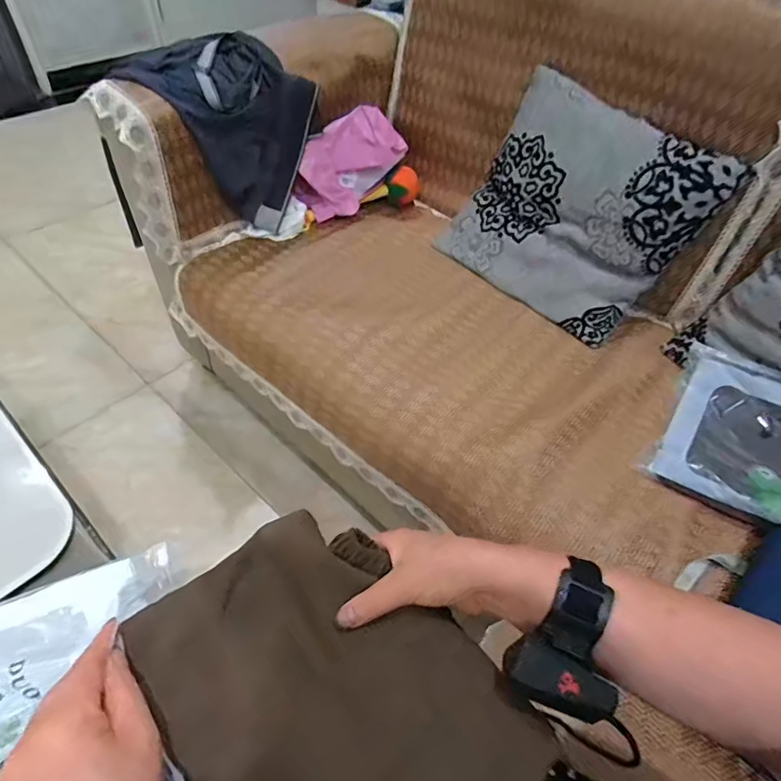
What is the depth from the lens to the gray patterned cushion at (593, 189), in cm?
85.0
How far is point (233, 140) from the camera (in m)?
0.848
